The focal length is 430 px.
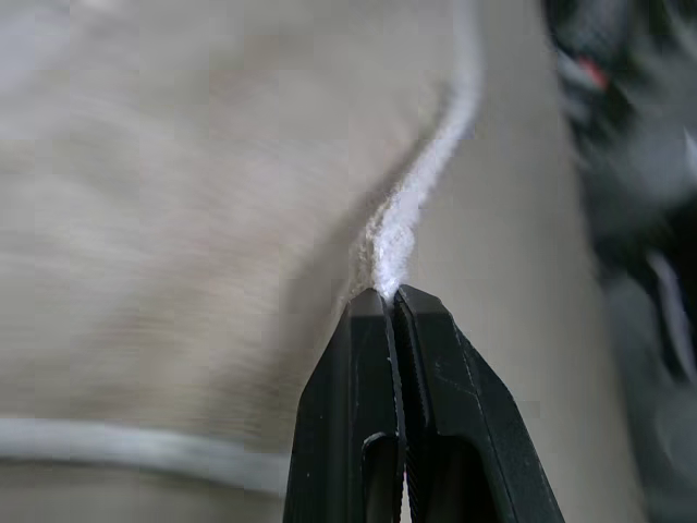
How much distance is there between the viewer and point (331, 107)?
19.4cm

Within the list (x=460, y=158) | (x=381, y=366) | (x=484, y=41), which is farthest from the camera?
(x=484, y=41)

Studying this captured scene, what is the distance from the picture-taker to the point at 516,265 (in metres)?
0.159

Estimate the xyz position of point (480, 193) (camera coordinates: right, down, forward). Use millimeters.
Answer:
(55, -29, 177)

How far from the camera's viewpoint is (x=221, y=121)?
0.185 m

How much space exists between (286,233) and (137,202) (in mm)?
59

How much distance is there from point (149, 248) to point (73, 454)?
0.067 metres

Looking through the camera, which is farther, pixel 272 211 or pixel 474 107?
pixel 474 107

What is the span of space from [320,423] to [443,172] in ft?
0.462

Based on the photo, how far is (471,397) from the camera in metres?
0.064

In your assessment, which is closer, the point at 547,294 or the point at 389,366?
the point at 389,366

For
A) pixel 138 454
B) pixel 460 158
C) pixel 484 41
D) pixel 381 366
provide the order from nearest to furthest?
pixel 381 366
pixel 138 454
pixel 460 158
pixel 484 41

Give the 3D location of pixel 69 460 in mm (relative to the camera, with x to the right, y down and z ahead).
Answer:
(-73, 52, 111)

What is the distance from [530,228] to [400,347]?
0.372ft

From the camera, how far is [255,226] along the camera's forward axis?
156 mm

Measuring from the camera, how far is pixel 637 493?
0.120m

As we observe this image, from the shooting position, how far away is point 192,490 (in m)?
0.109

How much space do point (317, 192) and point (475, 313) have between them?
7.4 centimetres

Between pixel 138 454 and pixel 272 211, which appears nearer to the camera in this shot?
pixel 138 454

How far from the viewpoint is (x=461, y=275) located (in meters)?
0.153

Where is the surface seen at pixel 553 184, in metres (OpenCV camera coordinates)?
(0.089, -0.034, 0.185)

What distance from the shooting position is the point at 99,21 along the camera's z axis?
0.230 metres

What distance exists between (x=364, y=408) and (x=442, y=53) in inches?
8.66
